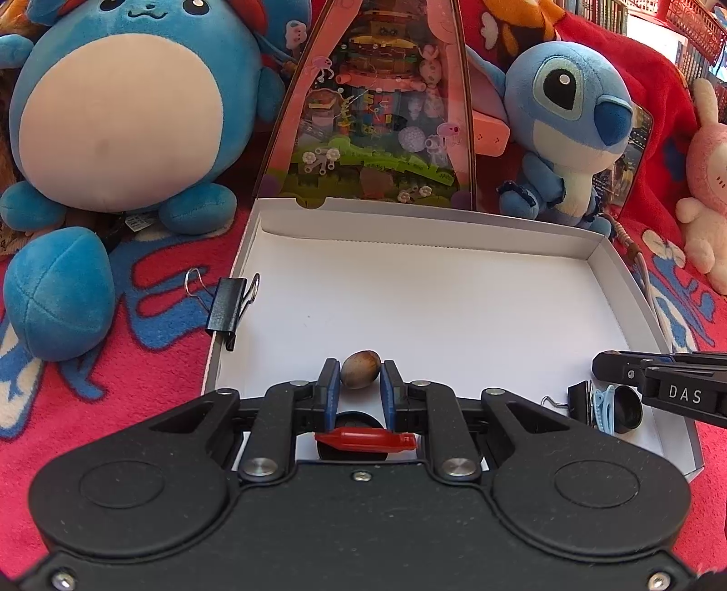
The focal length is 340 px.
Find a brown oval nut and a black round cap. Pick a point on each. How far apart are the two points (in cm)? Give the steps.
Brown oval nut: pixel (360, 376), depth ≈ 16.2 cm
Black round cap: pixel (350, 421), depth ≈ 15.4 cm
Difference in the image plane ≈ 2.1 cm
Depth difference = 16.2 - 15.4 = 0.8 cm
Total distance = √(difference in the image plane² + depth difference²) = √(2.1² + 0.8²) = 2.2 cm
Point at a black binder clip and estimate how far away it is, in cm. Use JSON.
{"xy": [225, 314], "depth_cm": 15.4}
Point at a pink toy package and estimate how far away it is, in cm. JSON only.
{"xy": [377, 114], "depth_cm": 22.8}
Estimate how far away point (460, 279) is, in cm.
23.7
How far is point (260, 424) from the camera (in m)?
0.076
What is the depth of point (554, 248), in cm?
26.4
